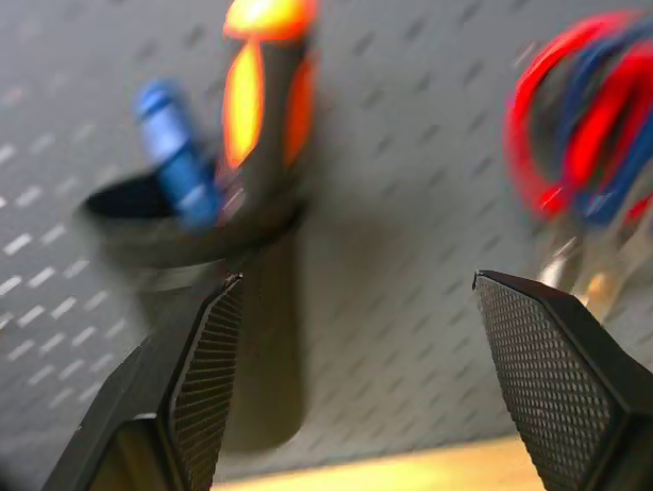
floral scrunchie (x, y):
not in view
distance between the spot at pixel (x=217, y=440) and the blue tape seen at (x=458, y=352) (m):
not in the image
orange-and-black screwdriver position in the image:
(x=266, y=91)
